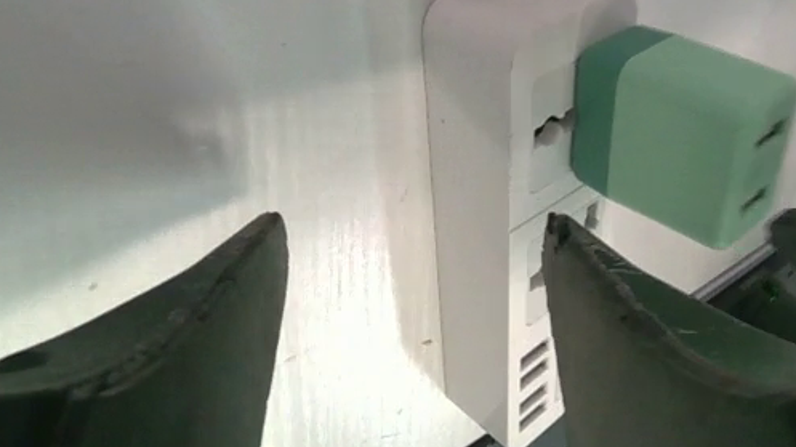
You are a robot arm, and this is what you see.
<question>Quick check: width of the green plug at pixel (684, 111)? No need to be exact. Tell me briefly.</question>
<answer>Roughly 49mm.</answer>
